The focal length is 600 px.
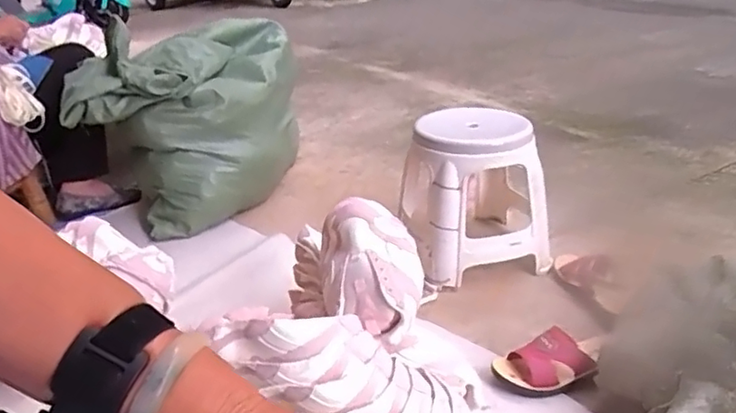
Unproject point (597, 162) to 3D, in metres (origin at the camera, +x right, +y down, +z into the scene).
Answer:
(0.730, -0.140, 1.895)

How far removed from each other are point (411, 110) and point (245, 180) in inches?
38.71

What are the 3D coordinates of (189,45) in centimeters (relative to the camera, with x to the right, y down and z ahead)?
(-46.8, -42.3, 156.8)

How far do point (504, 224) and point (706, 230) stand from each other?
1.588 ft

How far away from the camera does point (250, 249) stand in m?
1.460

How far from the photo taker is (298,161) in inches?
78.13

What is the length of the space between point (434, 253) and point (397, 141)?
3.046ft

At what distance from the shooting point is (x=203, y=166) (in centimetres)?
145.5

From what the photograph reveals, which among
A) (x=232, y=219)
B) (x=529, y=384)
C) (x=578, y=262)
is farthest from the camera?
(x=232, y=219)

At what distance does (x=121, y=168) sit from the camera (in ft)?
4.911

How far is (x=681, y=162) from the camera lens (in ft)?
6.007

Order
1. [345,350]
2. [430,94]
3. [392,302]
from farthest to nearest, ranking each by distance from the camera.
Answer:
[430,94]
[392,302]
[345,350]

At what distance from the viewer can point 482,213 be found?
1.535 m

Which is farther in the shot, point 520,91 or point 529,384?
point 520,91

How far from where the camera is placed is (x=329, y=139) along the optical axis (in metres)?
2.143

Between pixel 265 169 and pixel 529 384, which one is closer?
pixel 529 384

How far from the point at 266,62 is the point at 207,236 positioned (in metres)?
0.496

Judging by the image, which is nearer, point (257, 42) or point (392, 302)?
point (392, 302)

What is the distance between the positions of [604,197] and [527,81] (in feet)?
3.718

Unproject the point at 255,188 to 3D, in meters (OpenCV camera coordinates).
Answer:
(-0.311, -0.049, 1.643)

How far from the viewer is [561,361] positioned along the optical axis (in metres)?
0.949

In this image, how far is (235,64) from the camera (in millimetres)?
1627

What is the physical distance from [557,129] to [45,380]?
2197 millimetres
